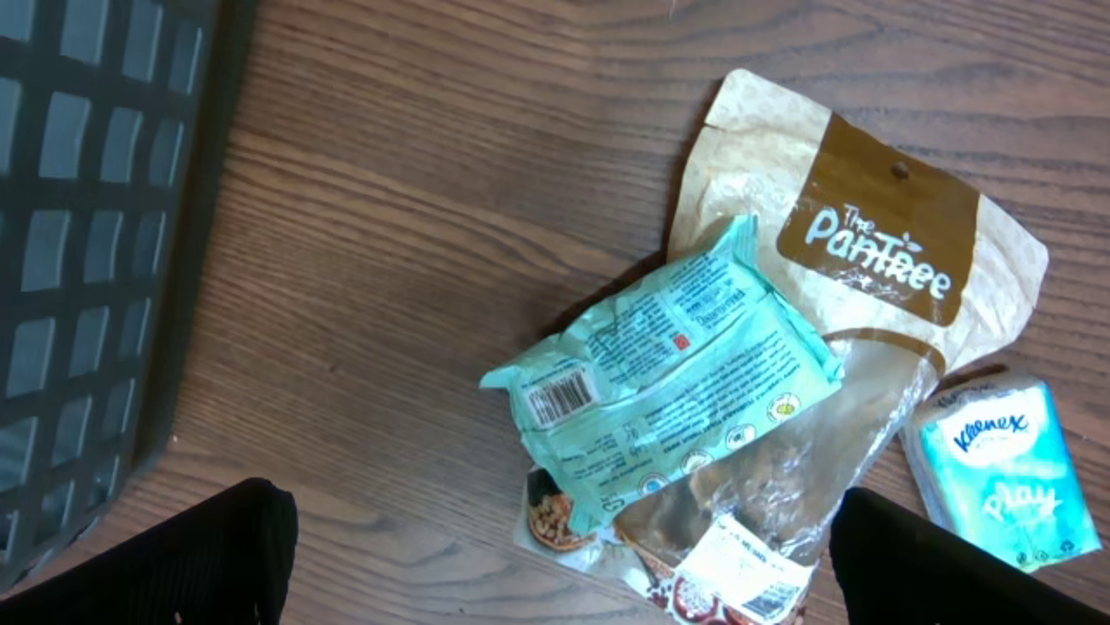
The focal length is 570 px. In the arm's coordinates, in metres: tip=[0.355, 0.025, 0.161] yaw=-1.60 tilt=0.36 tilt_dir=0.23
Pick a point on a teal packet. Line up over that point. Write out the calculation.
Teal packet: at (691, 361)
Spot straight below the gripper: (586, 362)
Gap right in the picture ≈ 0.040 m
Gap up in the picture ≈ 0.003 m
Picture right, in the arm's axes = (cos(yaw), sin(yaw)) = (cos(-1.60), sin(-1.60)) = (-0.029, -1.000)
Picture up, in the arm's axes = (-sin(yaw), cos(yaw)) = (1.000, -0.029)
Move = gap right · picture right + gap up · picture up = 0.040 · (-0.029, -1.000) + 0.003 · (1.000, -0.029) = (0.002, -0.040) m
New position = tip + move = (0.355, 0.025) + (0.002, -0.040) = (0.357, -0.015) m
Length of the move = √(0.002² + (-0.040)²) = 0.040 m
Lined up already (within 0.02 m)? 0.040 ≥ 0.02, so no
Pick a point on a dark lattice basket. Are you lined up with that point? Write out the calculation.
Dark lattice basket: at (122, 68)
Spot straight below the gripper: (586, 362)
Gap right in the picture ≈ -0.152 m
Gap up in the picture ≈ 0.104 m
Picture right, in the arm's axes = (cos(yaw), sin(yaw)) = (cos(-1.60), sin(-1.60)) = (-0.029, -1.000)
Picture up, in the arm's axes = (-sin(yaw), cos(yaw)) = (1.000, -0.029)
Move = gap right · picture right + gap up · picture up = -0.152 · (-0.029, -1.000) + 0.104 · (1.000, -0.029) = (0.108, 0.149) m
New position = tip + move = (0.355, 0.025) + (0.108, 0.149) = (0.463, 0.174) m
Length of the move = √(0.108² + 0.149²) = 0.184 m
Lined up (within 0.02 m)? 0.184 ≥ 0.02, so no
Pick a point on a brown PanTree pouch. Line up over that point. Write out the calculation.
Brown PanTree pouch: at (907, 266)
Spot straight below the gripper: (586, 362)
Gap right in the picture ≈ 0.118 m
Gap up in the picture ≈ 0.040 m
Picture right, in the arm's axes = (cos(yaw), sin(yaw)) = (cos(-1.60), sin(-1.60)) = (-0.029, -1.000)
Picture up, in the arm's axes = (-sin(yaw), cos(yaw)) = (1.000, -0.029)
Move = gap right · picture right + gap up · picture up = 0.118 · (-0.029, -1.000) + 0.040 · (1.000, -0.029) = (0.037, -0.119) m
New position = tip + move = (0.355, 0.025) + (0.037, -0.119) = (0.392, -0.094) m
Length of the move = √(0.037² + (-0.119)²) = 0.125 m
Lined up already (within 0.02 m)? 0.125 ≥ 0.02, so no
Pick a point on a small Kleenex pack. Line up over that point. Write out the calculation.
Small Kleenex pack: at (992, 467)
Spot straight below the gripper: (586, 362)
Gap right in the picture ≈ 0.162 m
Gap up in the picture ≈ -0.039 m
Picture right, in the arm's axes = (cos(yaw), sin(yaw)) = (cos(-1.60), sin(-1.60)) = (-0.029, -1.000)
Picture up, in the arm's axes = (-sin(yaw), cos(yaw)) = (1.000, -0.029)
Move = gap right · picture right + gap up · picture up = 0.162 · (-0.029, -1.000) + (-0.039) · (1.000, -0.029) = (-0.044, -0.161) m
New position = tip + move = (0.355, 0.025) + (-0.044, -0.161) = (0.311, -0.136) m
Length of the move = √((-0.044)² + (-0.161)²) = 0.167 m
Lined up already (within 0.02 m)? 0.167 ≥ 0.02, so no
